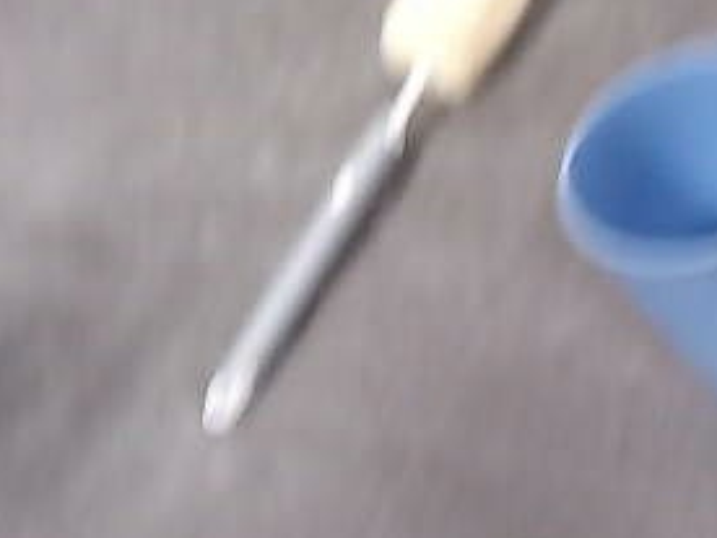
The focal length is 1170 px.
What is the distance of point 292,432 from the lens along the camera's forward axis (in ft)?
1.632

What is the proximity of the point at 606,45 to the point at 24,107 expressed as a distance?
39.3 centimetres

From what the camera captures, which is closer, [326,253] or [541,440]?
[541,440]

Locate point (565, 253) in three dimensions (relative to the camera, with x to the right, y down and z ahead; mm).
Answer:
(85, -7, 482)

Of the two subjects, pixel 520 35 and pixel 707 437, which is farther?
pixel 520 35

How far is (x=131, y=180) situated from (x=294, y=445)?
0.234 metres

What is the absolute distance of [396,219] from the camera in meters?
0.546

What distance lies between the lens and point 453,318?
0.491m

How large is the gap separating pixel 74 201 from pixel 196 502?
0.800 ft

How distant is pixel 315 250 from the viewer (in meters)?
0.546

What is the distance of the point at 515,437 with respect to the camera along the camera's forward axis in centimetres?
43.9

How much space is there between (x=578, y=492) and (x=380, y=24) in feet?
1.045

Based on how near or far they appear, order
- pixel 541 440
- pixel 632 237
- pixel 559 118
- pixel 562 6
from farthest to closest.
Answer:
pixel 562 6
pixel 559 118
pixel 541 440
pixel 632 237

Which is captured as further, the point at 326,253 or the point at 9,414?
the point at 9,414

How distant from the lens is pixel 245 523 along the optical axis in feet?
1.578

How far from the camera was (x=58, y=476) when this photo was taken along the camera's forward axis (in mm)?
554

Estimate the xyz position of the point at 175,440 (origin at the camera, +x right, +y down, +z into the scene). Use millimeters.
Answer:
(-81, 77, 530)

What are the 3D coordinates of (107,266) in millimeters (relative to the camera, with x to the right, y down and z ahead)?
(-129, 0, 632)

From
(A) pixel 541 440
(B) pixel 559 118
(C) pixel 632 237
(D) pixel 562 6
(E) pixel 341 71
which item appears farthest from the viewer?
(E) pixel 341 71

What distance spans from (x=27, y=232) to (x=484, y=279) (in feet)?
0.998

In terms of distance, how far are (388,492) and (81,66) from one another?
419 mm

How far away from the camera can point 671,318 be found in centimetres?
34.9

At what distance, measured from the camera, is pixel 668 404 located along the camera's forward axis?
413mm
